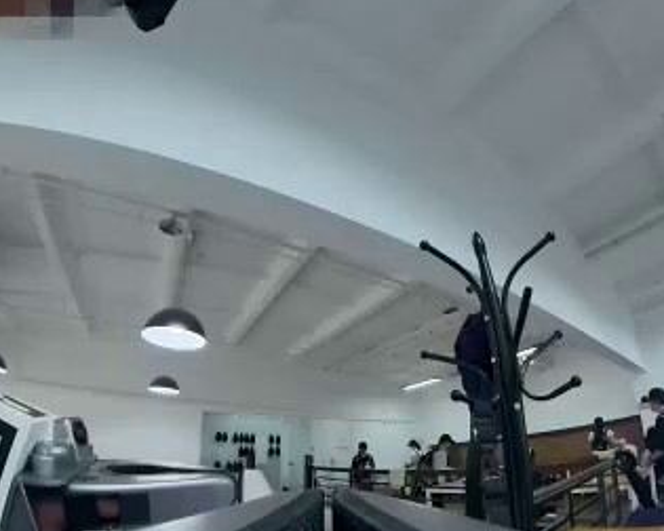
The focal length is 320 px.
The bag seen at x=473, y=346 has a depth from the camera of 61 cm.
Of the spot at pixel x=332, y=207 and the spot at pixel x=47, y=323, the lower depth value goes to the spot at pixel x=332, y=207.
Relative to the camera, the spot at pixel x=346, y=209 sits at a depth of 128 cm.
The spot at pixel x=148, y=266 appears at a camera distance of 350 cm.
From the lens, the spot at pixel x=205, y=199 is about 112 cm away.
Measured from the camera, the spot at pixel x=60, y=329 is 426 cm away.
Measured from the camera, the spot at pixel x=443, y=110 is 226 cm away.
